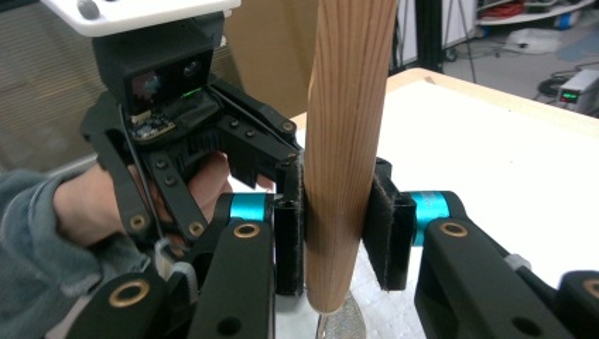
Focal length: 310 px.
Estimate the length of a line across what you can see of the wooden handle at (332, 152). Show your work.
Actual size ≈ 1.9 cm
Edge pixels: (305, 149), (375, 159)
Apparent size = √((375 − 305)² + (159 − 149)²) = 71 px
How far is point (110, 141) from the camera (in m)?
0.144
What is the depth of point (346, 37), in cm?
6.4
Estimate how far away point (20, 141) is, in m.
2.228
